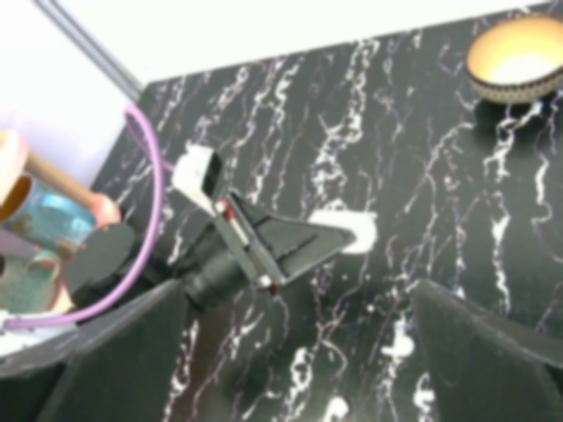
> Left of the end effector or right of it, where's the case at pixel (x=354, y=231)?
right
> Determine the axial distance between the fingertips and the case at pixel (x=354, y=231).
18.3 cm
